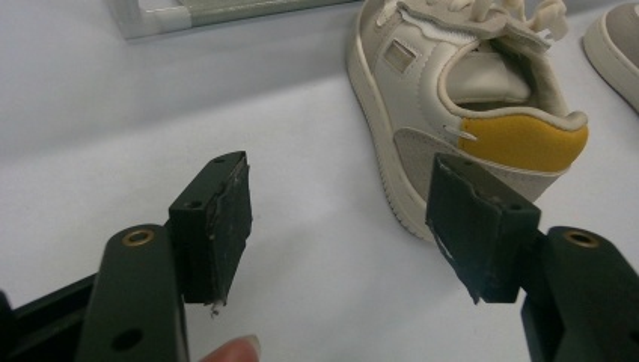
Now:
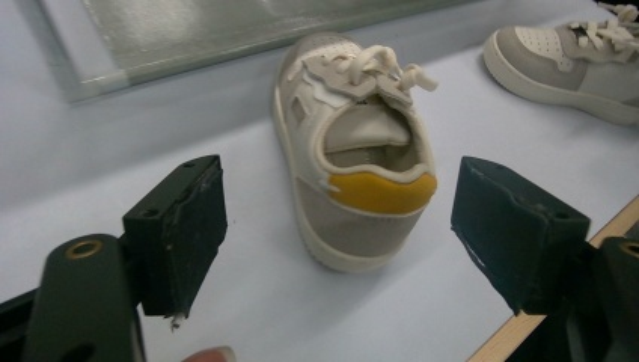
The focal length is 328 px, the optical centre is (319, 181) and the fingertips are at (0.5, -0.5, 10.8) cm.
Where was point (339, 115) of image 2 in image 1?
[462, 55]
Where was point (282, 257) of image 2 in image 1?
[368, 224]
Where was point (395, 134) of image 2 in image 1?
[515, 88]
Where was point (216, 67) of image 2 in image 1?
[283, 15]
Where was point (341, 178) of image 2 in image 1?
[481, 123]
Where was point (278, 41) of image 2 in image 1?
out of view
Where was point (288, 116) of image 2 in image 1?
[378, 66]
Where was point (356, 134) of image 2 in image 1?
[470, 85]
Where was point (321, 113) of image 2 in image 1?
[440, 53]
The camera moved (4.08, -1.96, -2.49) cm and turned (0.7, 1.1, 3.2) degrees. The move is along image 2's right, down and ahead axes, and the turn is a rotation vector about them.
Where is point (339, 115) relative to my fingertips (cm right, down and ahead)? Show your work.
In image 1: (462, 55)
Lens distortion: small
Corrected for the turn = (462, 55) rotated by (-0.7, -1.1, -3.2) degrees = (447, 53)
Disparity in x = 447 - 339 = 108 px
Pixels from centre = 447 - 319 = 128 px
Depth = (focal length * move right - pixels from centre * move ahead) / disparity = (328 * 4.08 - 128 * (-2.49)) / 108 = (1338.24 - (-318.72)) / 108 = 1656.96 / 108 = 15.3 cm
Right of the camera = (x - centre x) * depth / focal length = (339 - 319) * 15.3 / 328 = 0.9 cm
Down from the camera = (y - centre y) * depth / focal length = (115 - 181) * 15.3 / 328 = -3.1 cm
From the fingertips = (right, down, depth) - fingertips = (0.9, -3.1, 15.3) - (0.5, -0.5, 10.8) = (0.4, -2.6, 4.5) cm
Between the fingers? no
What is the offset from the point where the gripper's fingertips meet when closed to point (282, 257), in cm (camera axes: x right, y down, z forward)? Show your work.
In image 1: (368, 224)
Lens distortion: small
Corrected for the turn = (368, 224) rotated by (-0.7, -1.1, -3.2) degrees = (364, 225)
Disparity in x = 364 - 282 = 82 px
Pixels from centre = 364 - 319 = 45 px
Depth = (focal length * move right - pixels from centre * move ahead) / disparity = (328 * 4.08 - 45 * (-2.49)) / 82 = (1338.24 - (-112.05)) / 82 = 1450.29 / 82 = 17.7 cm
Right of the camera = (x - centre x) * depth / focal length = (282 - 319) * 17.7 / 328 = -2.0 cm
Down from the camera = (y - centre y) * depth / focal length = (257 - 181) * 17.7 / 328 = 4.1 cm
From the fingertips = (right, down, depth) - fingertips = (-2.0, 4.1, 17.7) - (0.5, -0.5, 10.8) = (-2.5, 4.6, 6.9) cm
Between the fingers? no
